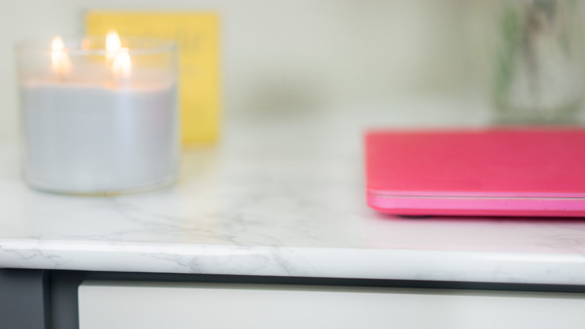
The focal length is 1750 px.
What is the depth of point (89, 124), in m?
1.066
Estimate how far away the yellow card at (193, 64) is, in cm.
126.2
